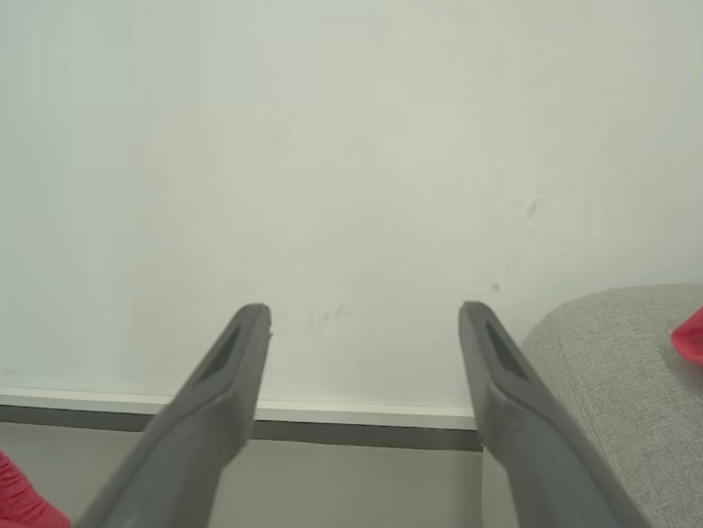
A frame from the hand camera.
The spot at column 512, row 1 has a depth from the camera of 39.4 cm.
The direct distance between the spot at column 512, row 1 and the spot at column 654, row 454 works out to 36.1 cm.
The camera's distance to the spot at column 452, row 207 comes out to 47.4 cm.
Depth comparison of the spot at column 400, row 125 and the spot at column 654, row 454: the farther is the spot at column 400, row 125.
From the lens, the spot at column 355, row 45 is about 43.1 cm away.
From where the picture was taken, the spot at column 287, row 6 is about 42.9 cm away.
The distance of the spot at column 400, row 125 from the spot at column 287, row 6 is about 14.0 cm.
